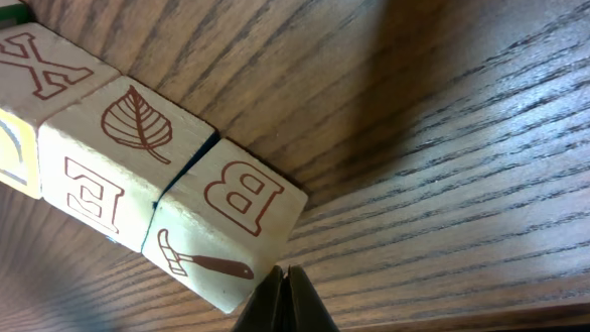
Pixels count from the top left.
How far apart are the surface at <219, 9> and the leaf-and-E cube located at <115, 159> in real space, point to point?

44 mm

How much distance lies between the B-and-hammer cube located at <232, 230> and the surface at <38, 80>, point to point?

64 mm

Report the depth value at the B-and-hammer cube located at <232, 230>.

80 mm

